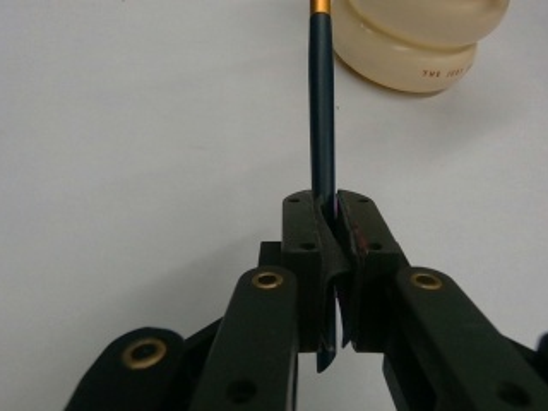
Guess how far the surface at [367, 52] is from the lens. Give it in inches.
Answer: Around 8.8 inches.
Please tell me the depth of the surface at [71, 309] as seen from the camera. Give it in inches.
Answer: Around 5.1 inches.
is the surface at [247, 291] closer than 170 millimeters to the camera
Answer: Yes.
